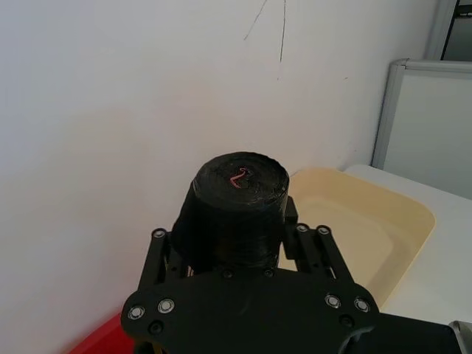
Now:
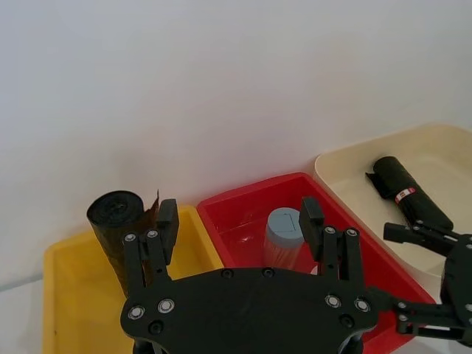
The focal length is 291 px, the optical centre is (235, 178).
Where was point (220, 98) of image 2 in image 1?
[35, 239]
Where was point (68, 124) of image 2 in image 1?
out of view
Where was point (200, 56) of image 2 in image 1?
out of view
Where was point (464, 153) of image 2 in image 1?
[334, 189]
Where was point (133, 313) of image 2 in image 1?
on the gripper
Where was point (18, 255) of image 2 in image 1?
out of view
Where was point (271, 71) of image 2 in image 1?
[93, 190]
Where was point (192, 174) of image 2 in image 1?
[32, 329]
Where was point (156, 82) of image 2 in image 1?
out of view
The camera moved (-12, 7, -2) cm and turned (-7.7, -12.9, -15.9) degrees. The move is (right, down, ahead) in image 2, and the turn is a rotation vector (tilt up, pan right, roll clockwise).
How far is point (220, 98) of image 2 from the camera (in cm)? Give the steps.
Same point in image 1: (35, 239)
Lens distortion: small
With the camera's turn undone = (35, 239) rotated by (7.7, 12.9, 15.9) degrees = (118, 153)
Disparity in x = 118 - 220 = -102 px
Pixels from centre = 118 - 235 = -117 px
Depth = (focal length * move right - pixels from centre * move ahead) / disparity = (291 * (-12) - (-117) * (-2)) / (-102) = (-3492 - 234) / (-102) = -3726 / (-102) = 36.5 cm
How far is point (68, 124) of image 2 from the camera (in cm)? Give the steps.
Same point in image 1: out of view, so can't triangulate
Depth by eye: about 29.1 cm
